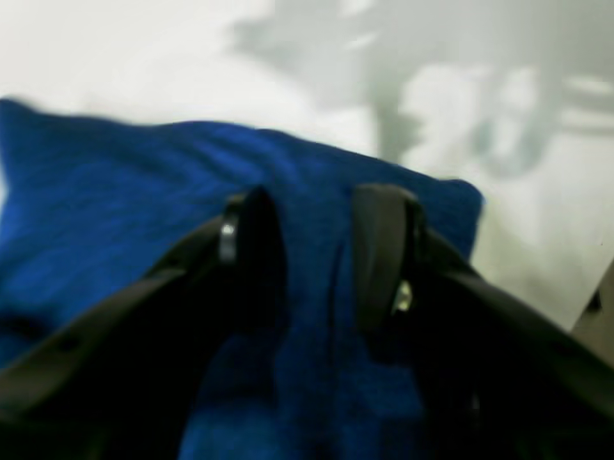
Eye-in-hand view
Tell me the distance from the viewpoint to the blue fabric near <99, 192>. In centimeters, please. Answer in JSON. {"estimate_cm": 15.4}
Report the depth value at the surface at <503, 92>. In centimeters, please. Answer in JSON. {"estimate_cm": 15.0}
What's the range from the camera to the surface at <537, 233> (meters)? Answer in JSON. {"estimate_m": 0.134}
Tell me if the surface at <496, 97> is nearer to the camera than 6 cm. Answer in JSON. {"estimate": false}
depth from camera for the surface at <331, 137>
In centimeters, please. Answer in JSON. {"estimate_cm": 15.6}
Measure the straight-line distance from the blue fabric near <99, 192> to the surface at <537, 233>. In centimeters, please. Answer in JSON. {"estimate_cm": 18.3}
